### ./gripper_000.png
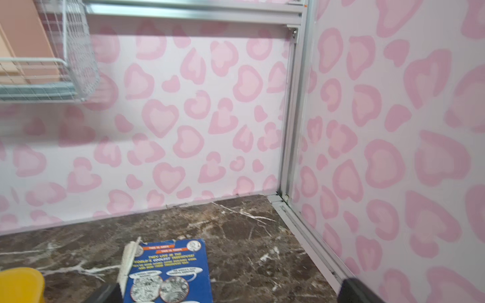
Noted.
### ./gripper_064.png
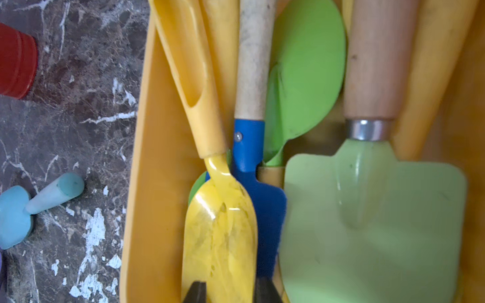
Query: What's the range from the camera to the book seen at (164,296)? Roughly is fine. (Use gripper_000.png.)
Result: 27 cm
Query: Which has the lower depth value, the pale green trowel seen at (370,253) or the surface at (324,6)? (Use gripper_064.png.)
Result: The pale green trowel seen at (370,253)
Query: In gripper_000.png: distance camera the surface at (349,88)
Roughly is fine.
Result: 41 cm
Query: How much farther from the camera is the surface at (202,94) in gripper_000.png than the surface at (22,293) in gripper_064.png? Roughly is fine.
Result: 21 cm
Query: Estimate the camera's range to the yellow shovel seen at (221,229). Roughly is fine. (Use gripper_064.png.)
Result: 13 cm
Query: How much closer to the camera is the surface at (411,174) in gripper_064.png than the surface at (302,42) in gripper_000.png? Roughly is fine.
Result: 38 cm
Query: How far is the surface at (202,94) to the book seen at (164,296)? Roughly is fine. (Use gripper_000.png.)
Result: 36 cm
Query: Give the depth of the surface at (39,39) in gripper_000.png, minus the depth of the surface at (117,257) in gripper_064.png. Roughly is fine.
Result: 10 cm
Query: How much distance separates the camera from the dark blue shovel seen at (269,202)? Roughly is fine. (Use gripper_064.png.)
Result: 12 cm
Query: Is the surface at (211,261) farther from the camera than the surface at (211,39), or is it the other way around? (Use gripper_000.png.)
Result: The surface at (211,39)
